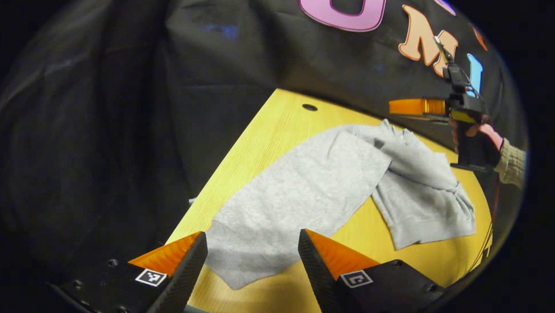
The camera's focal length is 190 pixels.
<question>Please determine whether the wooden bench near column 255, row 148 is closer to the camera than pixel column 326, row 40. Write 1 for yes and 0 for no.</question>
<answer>1</answer>
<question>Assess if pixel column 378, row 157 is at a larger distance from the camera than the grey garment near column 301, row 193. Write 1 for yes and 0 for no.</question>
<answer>1</answer>
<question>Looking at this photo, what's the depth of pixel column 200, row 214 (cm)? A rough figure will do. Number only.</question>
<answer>21</answer>
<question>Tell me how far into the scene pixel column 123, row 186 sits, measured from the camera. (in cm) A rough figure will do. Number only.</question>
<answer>37</answer>
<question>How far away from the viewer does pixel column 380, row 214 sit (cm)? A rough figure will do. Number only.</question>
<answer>26</answer>
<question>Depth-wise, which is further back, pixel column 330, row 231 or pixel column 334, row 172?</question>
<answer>pixel column 334, row 172</answer>
